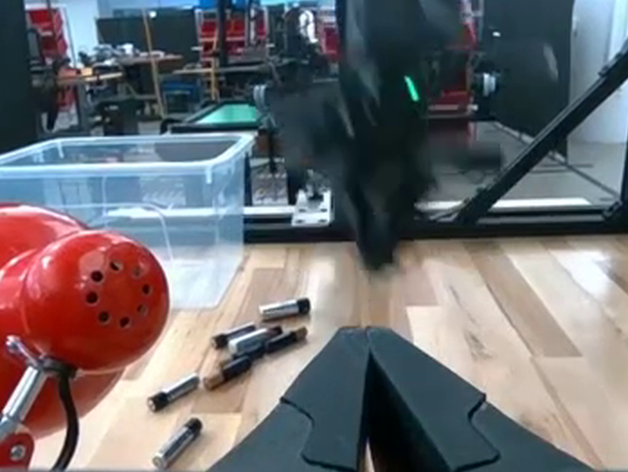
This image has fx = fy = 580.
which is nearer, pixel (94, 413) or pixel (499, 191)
pixel (94, 413)
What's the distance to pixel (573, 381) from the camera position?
43.6 cm
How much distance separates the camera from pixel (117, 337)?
22.3 cm
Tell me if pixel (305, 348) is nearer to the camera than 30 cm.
no
